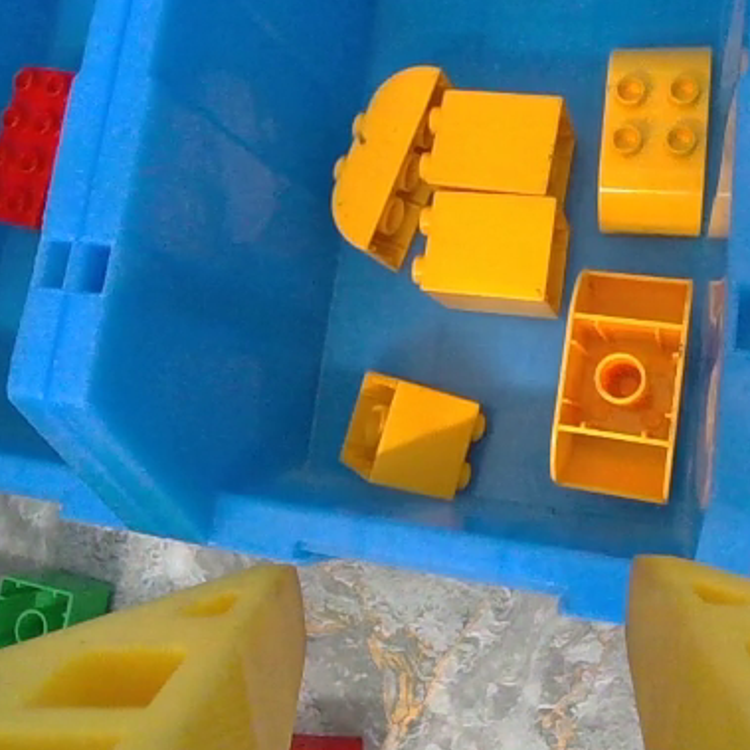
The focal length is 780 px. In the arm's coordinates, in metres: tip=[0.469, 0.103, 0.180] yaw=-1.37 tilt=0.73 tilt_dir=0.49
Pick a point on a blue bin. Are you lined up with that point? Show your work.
Blue bin: at (238, 226)
Where the gripper would land if lowered straight down: (571, 548)
Offset right in the picture ≈ -0.087 m
Offset up in the picture ≈ 0.088 m
Picture right, in the arm's axes = (cos(yaw), sin(yaw)) = (cos(-1.37), sin(-1.37)) = (0.199, -0.980)
Picture up, in the arm's axes = (-sin(yaw), cos(yaw)) = (0.980, 0.199)
Move = offset right * picture right + offset up * picture up = -0.087 * (0.199, -0.980) + 0.088 * (0.980, 0.199) = (0.069, 0.103) m
Target = tip + move = (0.469, 0.103) + (0.069, 0.103) = (0.538, 0.206) m
Distance to move = sqrt(0.069^2 + 0.103^2) = 0.124 m
Lined up (within 0.02 m)? 0.124 >= 0.02, so no
